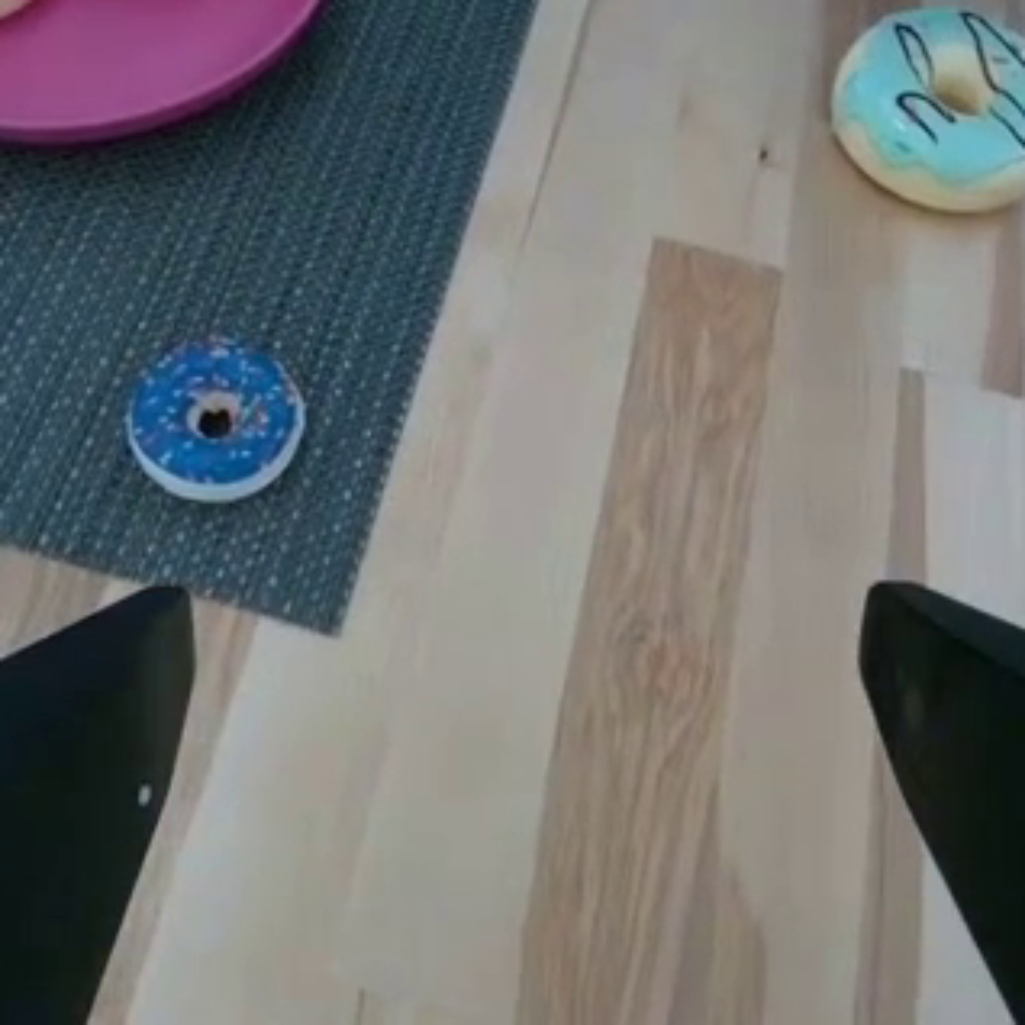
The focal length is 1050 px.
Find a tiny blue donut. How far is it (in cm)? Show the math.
Location: (217, 414)
Endpoints: (130, 420), (304, 420)
Size in the image = 304 - 130 = 174 px
Actual size ≈ 4.9 cm
Depth = focal length × actual size / size in the image = 1050 × 4.9 / 174 = 29.6 cm
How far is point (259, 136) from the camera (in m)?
0.361
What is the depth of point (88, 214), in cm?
34.0
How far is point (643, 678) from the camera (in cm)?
29.6
